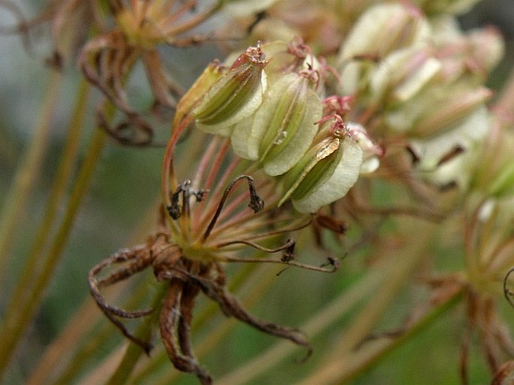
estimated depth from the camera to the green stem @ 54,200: 137 mm
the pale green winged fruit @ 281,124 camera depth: 104 mm
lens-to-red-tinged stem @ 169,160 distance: 107 mm
